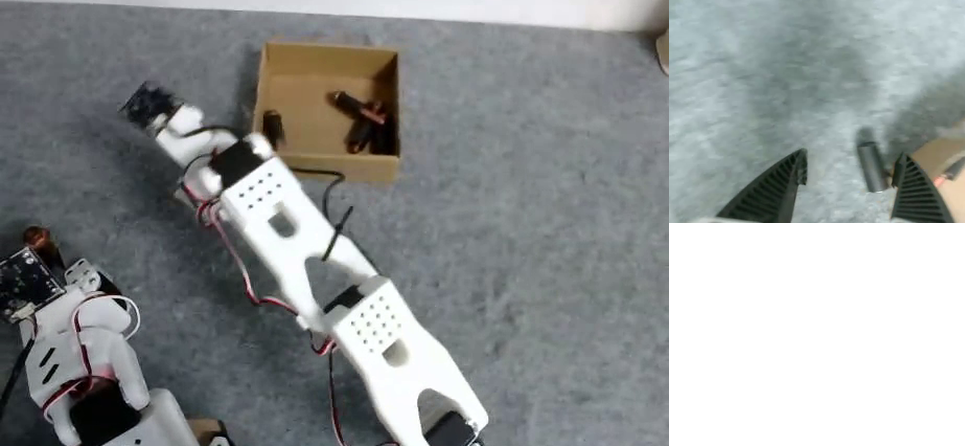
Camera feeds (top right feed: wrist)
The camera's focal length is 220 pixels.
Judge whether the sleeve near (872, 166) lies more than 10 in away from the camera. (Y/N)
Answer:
N
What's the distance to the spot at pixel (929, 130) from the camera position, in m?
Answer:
It's about 0.178 m away.
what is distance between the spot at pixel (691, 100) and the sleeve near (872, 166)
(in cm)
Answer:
Somewhere around 13.8 cm.
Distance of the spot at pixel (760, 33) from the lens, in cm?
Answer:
The depth is 16.9 cm.
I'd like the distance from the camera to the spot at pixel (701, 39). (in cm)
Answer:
Around 16.5 cm.
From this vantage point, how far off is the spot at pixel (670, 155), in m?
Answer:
0.158 m or so.
